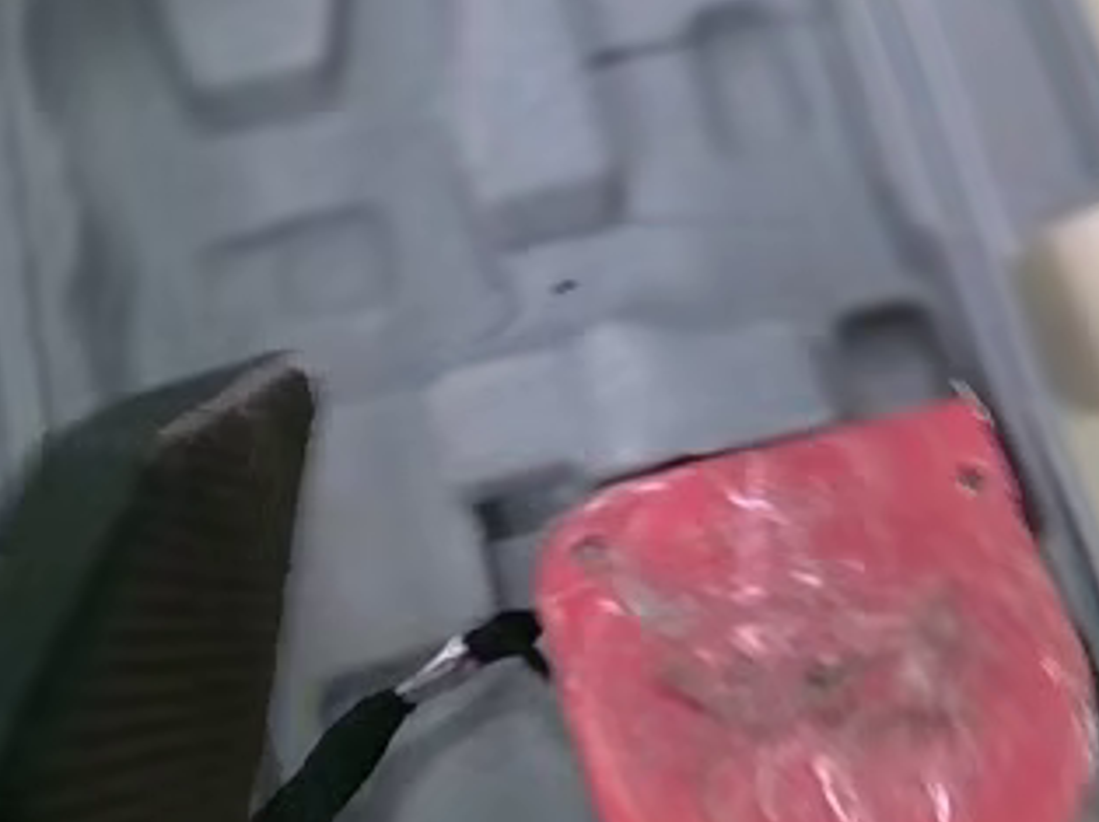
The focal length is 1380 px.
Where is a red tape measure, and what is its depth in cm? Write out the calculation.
Location: (834, 718)
Endpoints: (590, 786), (1068, 616)
Size in pixels = sqrt((1068 - 590)^2 + (786 - 616)^2) = 507 px
Real size ≈ 5.7 cm
Depth = focal length * real size / size in pixels = 1380 * 5.7 / 507 = 15.5 cm
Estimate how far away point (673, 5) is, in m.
0.19
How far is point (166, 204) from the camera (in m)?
0.18
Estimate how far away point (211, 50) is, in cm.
18.7
